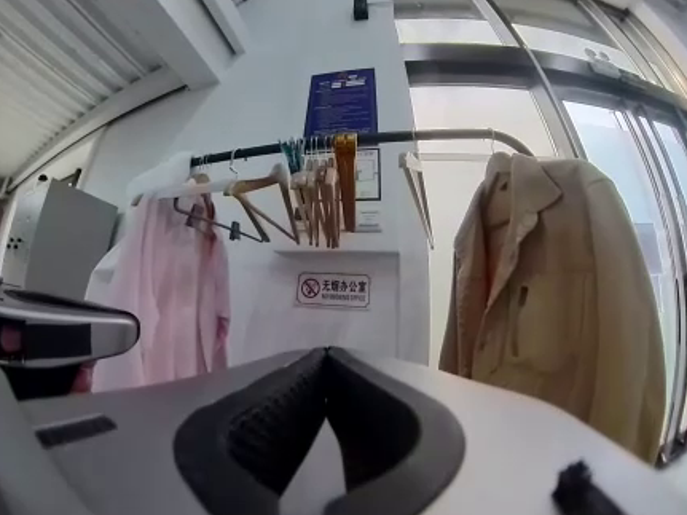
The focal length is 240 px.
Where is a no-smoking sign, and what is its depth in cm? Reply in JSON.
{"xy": [337, 289], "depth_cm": 78.6}
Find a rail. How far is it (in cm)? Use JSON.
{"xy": [434, 136], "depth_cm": 50.5}
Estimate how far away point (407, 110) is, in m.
0.90
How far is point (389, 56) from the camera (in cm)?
103.7
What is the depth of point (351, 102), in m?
0.97
